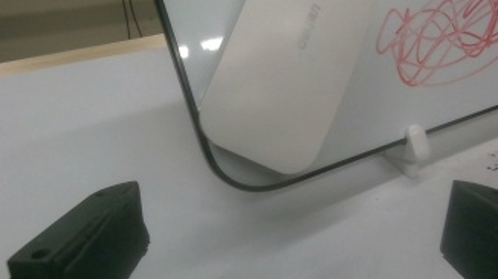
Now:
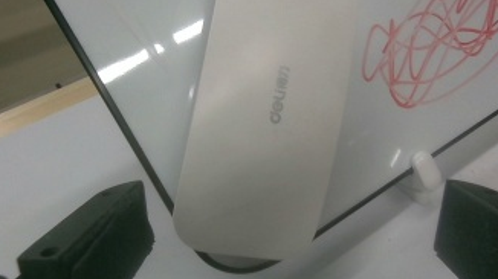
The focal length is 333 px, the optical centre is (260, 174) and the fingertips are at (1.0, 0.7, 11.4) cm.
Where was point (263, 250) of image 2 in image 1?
[268, 156]
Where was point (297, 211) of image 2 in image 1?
[302, 129]
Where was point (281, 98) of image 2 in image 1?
[309, 29]
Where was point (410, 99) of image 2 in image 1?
[413, 79]
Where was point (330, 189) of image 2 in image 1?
[330, 132]
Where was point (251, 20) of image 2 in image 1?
out of view
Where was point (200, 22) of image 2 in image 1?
out of view
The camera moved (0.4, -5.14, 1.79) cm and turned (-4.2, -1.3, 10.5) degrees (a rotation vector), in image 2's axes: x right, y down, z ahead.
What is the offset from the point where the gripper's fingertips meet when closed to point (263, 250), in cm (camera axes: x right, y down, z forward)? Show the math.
Same point in image 1: (268, 156)
Lens distortion: small
Without the rotation = (268, 156) rotated by (4.2, 1.3, -10.5) degrees = (270, 130)
Shift in y = 130 - 250 = -120 px
Pixels from centre = 130 - 174 = -44 px
Depth = (focal length · move down - pixels from centre · move ahead) / shift = (333 · (-5.14) - (-44) · 1.79) / (-120) = (-1711.62 - (-78.76)) / (-120) = -1632.86 / (-120) = 13.6 cm
Right of the camera = (x - centre x) · depth / focal length = (263 - 260) · 13.6 / 333 = 0.1 cm
Down from the camera = (y - centre y) · depth / focal length = (250 - 174) · 13.6 / 333 = 3.1 cm
Offset = (right, down, depth) - fingertips = (0.1, 3.1, 13.6) - (1.0, 0.7, 11.4) = (-0.9, 2.4, 2.2) cm
If I closed now, would that point be between the fingertips? no
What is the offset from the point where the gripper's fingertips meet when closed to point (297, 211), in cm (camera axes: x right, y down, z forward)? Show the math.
Same point in image 1: (302, 129)
Lens distortion: small
Without the rotation = (302, 129) rotated by (4.2, 1.3, -10.5) degrees = (299, 96)
Shift in y = 96 - 211 = -115 px
Pixels from centre = 96 - 174 = -78 px
Depth = (focal length · move down - pixels from centre · move ahead) / shift = (333 · (-5.14) - (-78) · 1.79) / (-115) = (-1711.62 - (-139.62)) / (-115) = -1572 / (-115) = 13.7 cm
Right of the camera = (x - centre x) · depth / focal length = (297 - 260) · 13.7 / 333 = 1.5 cm
Down from the camera = (y - centre y) · depth / focal length = (211 - 174) · 13.7 / 333 = 1.5 cm
Offset = (right, down, depth) - fingertips = (1.5, 1.5, 13.7) - (1.0, 0.7, 11.4) = (0.5, 0.8, 2.3) cm
If I closed now, would that point be between the fingertips? no
